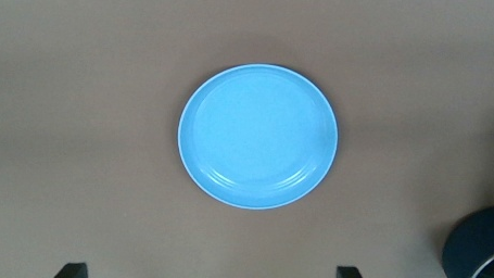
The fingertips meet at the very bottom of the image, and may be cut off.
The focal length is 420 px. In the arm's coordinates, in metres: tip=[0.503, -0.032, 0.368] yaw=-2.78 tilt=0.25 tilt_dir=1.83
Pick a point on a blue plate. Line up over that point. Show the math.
Blue plate: at (256, 127)
Where the gripper would land: (238, 66)
Gap right in the picture ≈ 0.022 m
Gap up in the picture ≈ -0.081 m
Picture right, in the arm's axes = (cos(yaw), sin(yaw)) = (cos(-2.78), sin(-2.78)) = (-0.935, -0.354)
Picture up, in the arm's axes = (-sin(yaw), cos(yaw)) = (0.354, -0.935)
Move = gap right · picture right + gap up · picture up = 0.022 · (-0.935, -0.354) + (-0.081) · (0.354, -0.935) = (-0.049, 0.068) m
Target = tip + move = (0.503, -0.032) + (-0.049, 0.068) = (0.454, 0.036) m
Distance to move = √((-0.049)² + 0.068²) = 0.084 m
Already lined up (within 0.02 m)? 0.084 ≥ 0.02, so no
